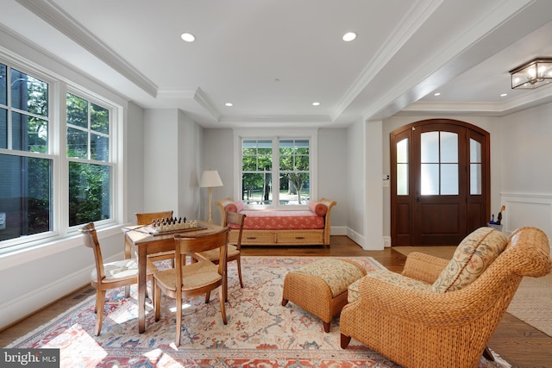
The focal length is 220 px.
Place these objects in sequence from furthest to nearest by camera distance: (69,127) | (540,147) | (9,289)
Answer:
(540,147), (69,127), (9,289)

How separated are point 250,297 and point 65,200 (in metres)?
2.31

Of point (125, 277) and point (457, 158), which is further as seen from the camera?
point (457, 158)

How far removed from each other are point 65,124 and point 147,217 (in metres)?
1.34

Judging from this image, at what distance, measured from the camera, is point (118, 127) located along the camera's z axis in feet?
10.6

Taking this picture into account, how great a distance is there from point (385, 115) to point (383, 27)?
1969 millimetres

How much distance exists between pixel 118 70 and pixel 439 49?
3334mm

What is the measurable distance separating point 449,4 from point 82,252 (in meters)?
4.16

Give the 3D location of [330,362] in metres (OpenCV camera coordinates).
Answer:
(0.37, 1.21, 1.50)

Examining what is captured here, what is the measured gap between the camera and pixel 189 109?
3725mm

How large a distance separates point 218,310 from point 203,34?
8.47 ft

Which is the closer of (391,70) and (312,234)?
(391,70)

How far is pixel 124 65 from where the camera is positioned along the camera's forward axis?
2551mm

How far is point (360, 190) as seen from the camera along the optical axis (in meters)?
4.26

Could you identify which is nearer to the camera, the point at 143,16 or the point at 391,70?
the point at 143,16

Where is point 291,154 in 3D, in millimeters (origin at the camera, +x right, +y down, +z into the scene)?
(378, -694, 5238)

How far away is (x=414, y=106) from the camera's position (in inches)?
152

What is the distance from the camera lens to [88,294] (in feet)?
7.90

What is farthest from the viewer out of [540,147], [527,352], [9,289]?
[540,147]

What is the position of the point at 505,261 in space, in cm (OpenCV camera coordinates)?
(105, 35, 101)

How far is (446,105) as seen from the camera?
3.85 meters

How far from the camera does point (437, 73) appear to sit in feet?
7.39

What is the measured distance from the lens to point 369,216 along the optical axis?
3.96 meters
